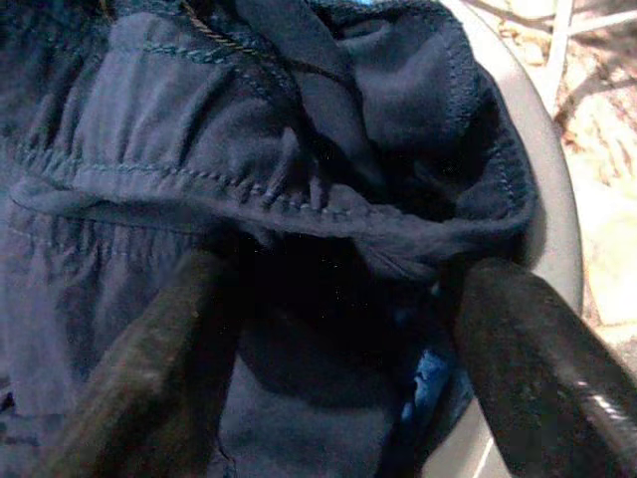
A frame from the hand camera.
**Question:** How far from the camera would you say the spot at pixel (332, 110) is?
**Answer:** 4.1in

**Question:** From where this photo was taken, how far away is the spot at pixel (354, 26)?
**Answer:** 3.9in

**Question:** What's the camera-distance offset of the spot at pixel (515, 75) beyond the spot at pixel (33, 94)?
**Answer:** 1.1in

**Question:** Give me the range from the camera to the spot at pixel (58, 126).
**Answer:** 3.7in

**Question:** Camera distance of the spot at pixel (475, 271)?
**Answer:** 3.2in

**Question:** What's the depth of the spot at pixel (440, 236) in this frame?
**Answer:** 3.2in

